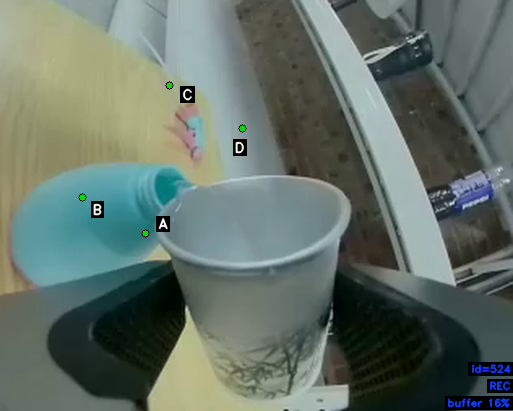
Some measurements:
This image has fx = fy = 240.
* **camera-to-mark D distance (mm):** 857
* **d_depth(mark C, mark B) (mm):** 235
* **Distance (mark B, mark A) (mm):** 40
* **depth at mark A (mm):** 115
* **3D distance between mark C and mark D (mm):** 523
